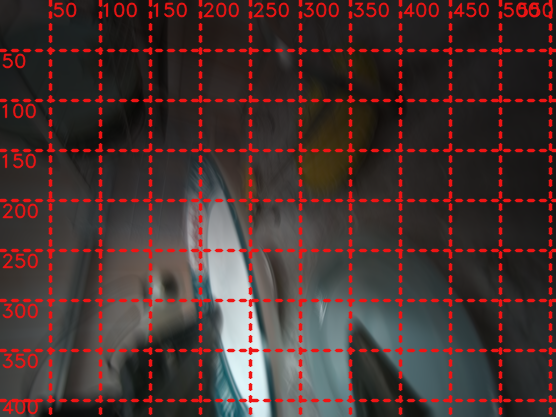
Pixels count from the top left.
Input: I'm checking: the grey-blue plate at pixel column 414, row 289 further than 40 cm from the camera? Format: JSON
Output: {"estimate": false}
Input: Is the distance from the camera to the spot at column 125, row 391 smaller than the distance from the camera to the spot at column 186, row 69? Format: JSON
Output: {"estimate": true}
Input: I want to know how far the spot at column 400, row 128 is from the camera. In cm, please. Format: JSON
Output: {"estimate_cm": 23.2}
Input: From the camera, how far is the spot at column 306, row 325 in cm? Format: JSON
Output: {"estimate_cm": 32.1}
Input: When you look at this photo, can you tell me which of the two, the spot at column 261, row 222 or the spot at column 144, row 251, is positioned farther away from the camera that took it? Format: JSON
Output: {"estimate": "spot at column 144, row 251"}
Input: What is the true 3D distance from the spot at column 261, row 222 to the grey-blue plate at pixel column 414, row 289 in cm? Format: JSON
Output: {"estimate_cm": 43.0}
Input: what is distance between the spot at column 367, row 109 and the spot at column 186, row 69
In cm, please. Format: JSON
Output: {"estimate_cm": 60.7}
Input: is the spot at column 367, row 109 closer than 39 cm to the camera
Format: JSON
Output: {"estimate": true}
